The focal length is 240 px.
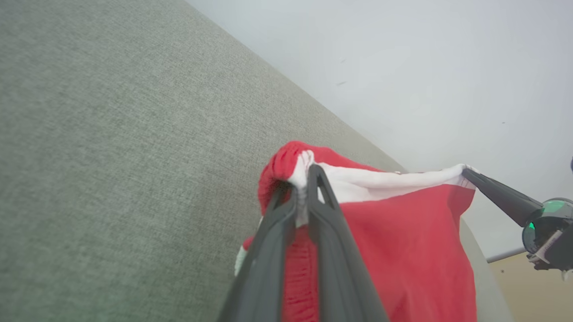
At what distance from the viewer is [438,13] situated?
40.4cm

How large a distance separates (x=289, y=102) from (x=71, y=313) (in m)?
0.253

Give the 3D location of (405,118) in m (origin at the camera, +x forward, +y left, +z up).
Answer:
(0.553, -0.282, 0.101)

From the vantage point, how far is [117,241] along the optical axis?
105 millimetres

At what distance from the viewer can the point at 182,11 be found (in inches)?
9.84

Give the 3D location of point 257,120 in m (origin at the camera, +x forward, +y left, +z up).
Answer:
(0.216, 0.025, 0.036)

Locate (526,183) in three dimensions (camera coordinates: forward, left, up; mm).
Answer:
(684, -755, -69)

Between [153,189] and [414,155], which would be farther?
[414,155]

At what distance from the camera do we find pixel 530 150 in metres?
0.597

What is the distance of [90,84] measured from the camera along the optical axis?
0.439 ft

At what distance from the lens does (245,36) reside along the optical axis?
1.454 feet

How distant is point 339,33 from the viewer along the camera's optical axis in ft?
1.427

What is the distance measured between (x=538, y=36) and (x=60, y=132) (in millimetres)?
702

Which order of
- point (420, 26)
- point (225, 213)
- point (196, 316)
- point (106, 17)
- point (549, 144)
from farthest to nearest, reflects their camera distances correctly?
point (549, 144) → point (420, 26) → point (106, 17) → point (225, 213) → point (196, 316)

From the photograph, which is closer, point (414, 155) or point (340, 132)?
point (340, 132)

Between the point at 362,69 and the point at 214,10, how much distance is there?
0.294 metres

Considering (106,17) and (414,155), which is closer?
(106,17)

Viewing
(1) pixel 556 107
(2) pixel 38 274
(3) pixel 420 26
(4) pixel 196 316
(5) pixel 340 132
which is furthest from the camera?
(1) pixel 556 107

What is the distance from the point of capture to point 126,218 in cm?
11.1

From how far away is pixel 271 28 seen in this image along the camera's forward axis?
1.427 feet

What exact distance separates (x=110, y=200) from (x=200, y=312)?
0.067 m

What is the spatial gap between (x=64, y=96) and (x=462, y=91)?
2.096 feet

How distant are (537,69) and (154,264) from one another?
0.725 metres
